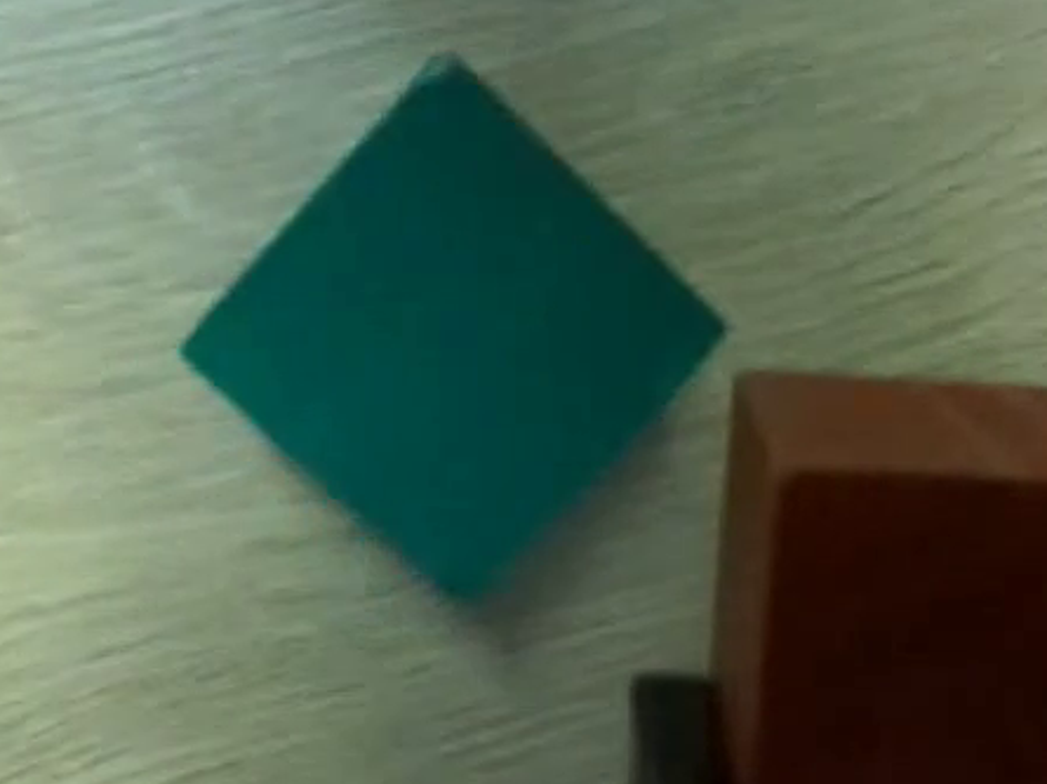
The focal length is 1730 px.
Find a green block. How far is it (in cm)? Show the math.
Location: (452, 340)
Edges: (316, 481), (592, 188)
Apparent span = sqrt((592 - 316)^2 + (481 - 188)^2) = 403 px
Actual span ≈ 5.1 cm
Depth = focal length * actual span / apparent span = 1730 * 5.1 / 403 = 21.9 cm
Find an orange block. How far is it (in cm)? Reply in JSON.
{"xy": [996, 545], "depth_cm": 13.4}
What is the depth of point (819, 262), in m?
0.277
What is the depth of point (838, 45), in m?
0.267
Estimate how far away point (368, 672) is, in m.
0.285
